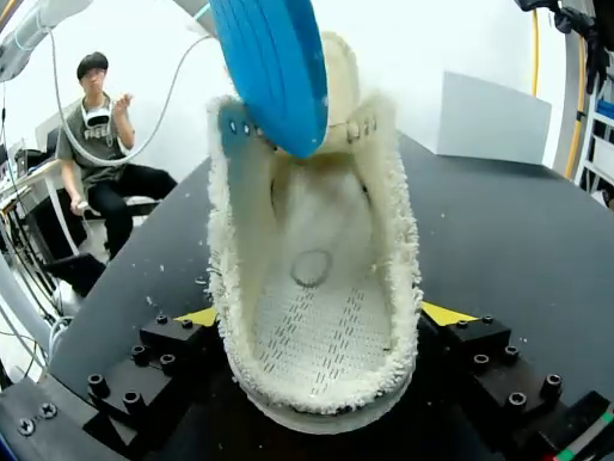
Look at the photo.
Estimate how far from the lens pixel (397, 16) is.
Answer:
~105.7 centimeters.
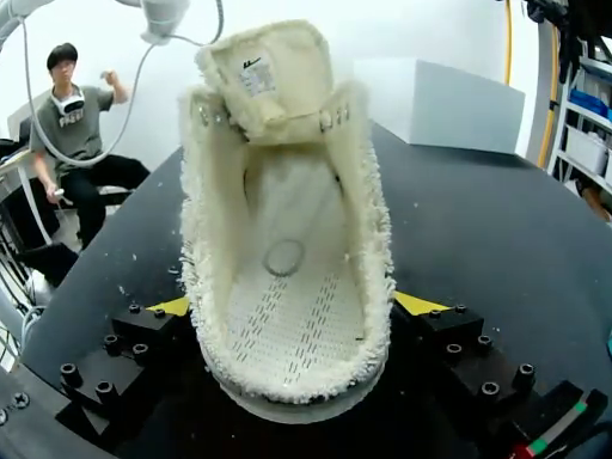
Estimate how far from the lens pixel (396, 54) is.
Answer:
~127.3 centimeters.
